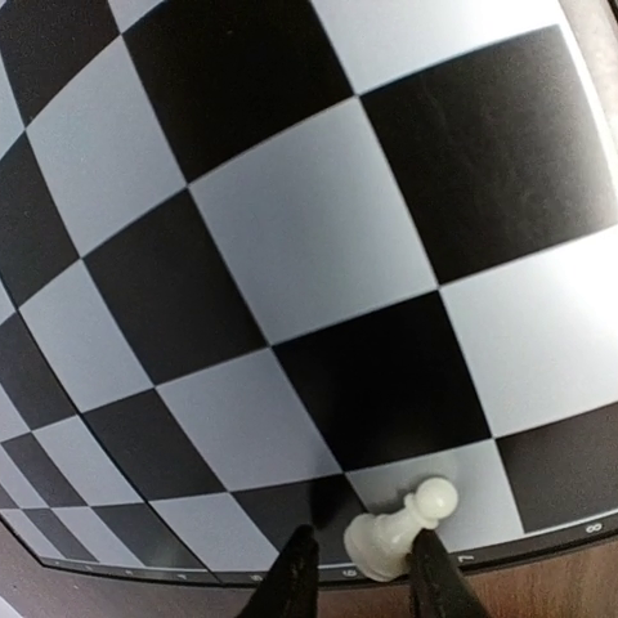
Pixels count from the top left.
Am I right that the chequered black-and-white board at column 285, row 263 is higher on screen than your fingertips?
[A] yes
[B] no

[A] yes

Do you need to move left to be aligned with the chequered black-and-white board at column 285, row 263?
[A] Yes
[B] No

[A] Yes

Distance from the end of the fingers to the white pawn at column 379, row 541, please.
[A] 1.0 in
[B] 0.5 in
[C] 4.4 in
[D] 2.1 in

[B] 0.5 in

